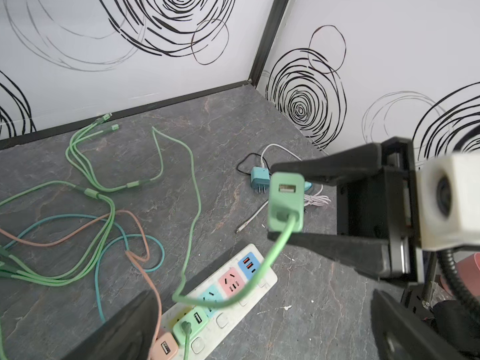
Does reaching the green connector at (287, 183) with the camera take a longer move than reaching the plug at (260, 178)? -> no
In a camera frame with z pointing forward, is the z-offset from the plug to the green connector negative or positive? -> negative
